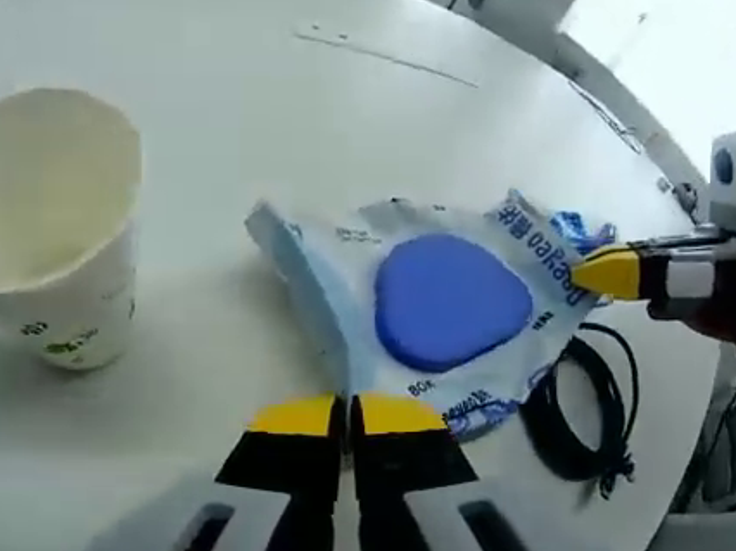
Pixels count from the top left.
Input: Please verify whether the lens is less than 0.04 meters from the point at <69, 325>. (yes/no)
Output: no
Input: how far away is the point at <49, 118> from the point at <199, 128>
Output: The 3D distance between the point at <199, 128> and the point at <49, 118> comes to 0.136 meters.
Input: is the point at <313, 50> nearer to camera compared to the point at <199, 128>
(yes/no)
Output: no
